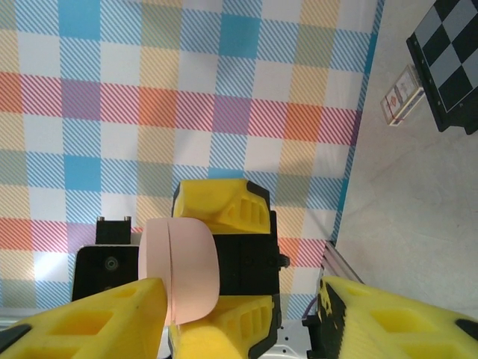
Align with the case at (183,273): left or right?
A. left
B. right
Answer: A. left
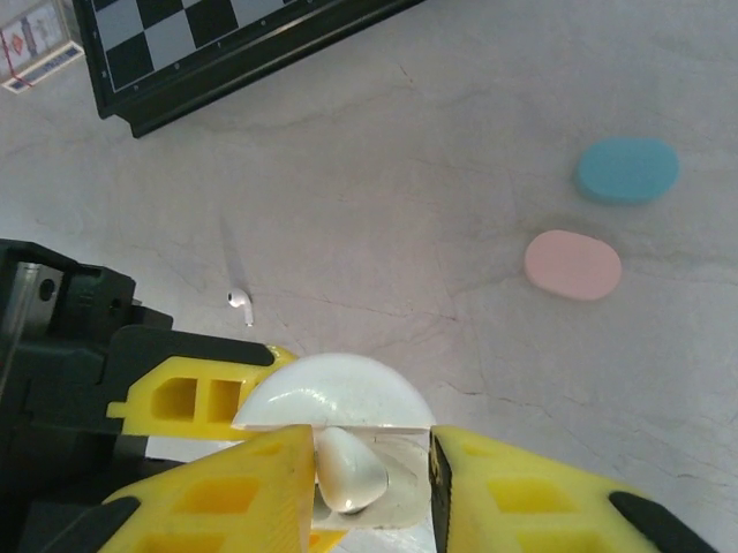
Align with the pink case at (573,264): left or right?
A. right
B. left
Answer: A. right
